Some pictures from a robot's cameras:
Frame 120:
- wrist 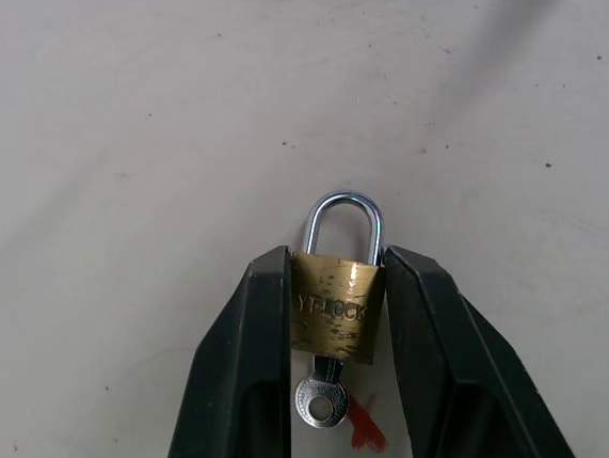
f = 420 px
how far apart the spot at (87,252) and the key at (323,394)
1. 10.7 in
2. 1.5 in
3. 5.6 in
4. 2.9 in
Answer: 4. 2.9 in
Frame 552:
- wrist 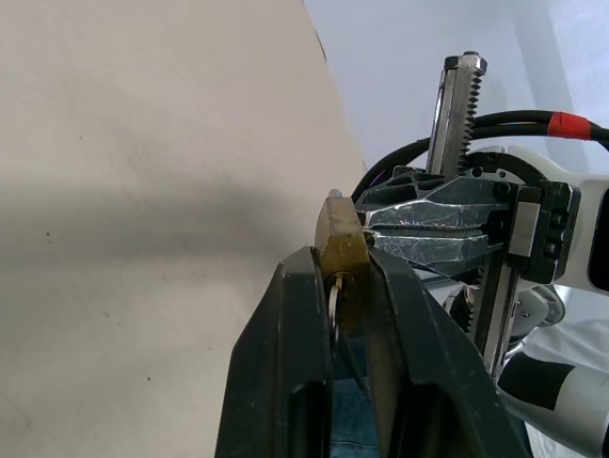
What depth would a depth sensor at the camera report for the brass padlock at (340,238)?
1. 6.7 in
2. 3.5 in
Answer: 2. 3.5 in
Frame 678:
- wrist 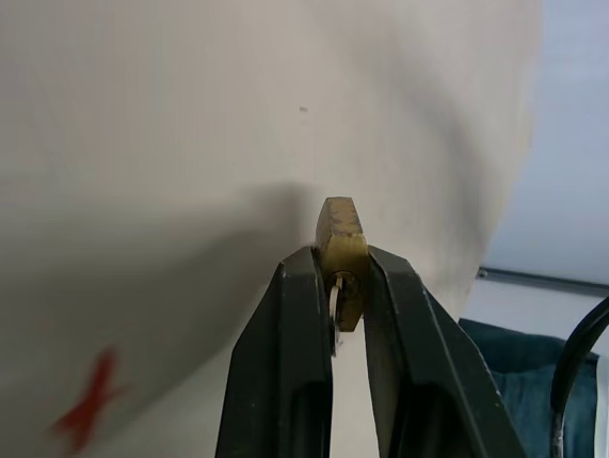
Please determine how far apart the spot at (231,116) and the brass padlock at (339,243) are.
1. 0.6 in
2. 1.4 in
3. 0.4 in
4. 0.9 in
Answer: 2. 1.4 in
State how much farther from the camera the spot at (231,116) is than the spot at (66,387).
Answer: 0.9 in
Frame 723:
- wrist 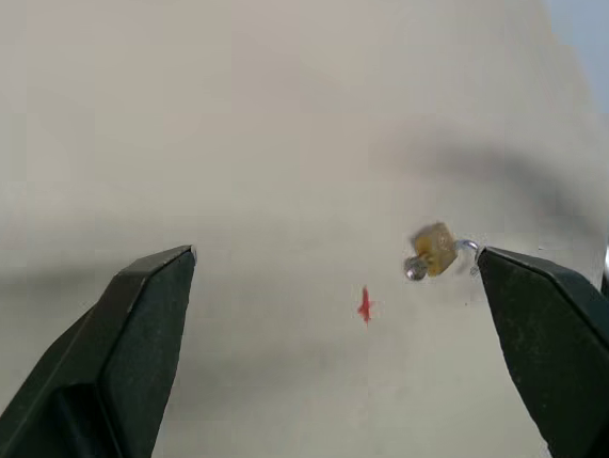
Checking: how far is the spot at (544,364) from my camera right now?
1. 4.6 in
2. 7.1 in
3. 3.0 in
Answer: 3. 3.0 in
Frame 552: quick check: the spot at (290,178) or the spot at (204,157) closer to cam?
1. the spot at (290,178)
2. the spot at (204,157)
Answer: 2. the spot at (204,157)
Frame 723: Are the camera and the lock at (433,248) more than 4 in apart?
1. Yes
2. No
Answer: 1. Yes
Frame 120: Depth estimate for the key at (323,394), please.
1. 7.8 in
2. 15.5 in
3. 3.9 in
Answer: 3. 3.9 in
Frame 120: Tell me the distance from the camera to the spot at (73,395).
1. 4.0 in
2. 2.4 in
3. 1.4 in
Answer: 1. 4.0 in
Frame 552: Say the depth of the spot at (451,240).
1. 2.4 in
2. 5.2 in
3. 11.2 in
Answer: 2. 5.2 in
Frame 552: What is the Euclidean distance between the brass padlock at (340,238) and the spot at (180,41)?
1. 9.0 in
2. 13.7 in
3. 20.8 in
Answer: 1. 9.0 in
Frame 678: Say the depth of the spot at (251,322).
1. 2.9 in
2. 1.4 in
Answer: 1. 2.9 in
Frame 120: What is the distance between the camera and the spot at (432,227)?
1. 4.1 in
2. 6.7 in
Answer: 1. 4.1 in
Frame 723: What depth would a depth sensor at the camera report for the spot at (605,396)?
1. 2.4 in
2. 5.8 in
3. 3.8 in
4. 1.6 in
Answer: 1. 2.4 in
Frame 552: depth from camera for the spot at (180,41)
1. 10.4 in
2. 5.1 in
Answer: 1. 10.4 in
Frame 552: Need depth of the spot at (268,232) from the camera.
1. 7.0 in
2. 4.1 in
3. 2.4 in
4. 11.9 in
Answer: 4. 11.9 in
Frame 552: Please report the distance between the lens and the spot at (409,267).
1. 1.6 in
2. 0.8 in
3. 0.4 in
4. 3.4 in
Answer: 4. 3.4 in
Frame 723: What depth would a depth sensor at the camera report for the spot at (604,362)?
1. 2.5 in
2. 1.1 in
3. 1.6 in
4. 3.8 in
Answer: 1. 2.5 in
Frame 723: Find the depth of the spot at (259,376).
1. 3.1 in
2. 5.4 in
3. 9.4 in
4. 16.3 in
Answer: 2. 5.4 in
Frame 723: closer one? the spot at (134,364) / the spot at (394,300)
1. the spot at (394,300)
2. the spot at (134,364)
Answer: 2. the spot at (134,364)
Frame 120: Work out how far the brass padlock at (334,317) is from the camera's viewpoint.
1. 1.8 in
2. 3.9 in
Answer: 2. 3.9 in
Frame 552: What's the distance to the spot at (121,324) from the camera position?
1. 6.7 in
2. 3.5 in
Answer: 1. 6.7 in
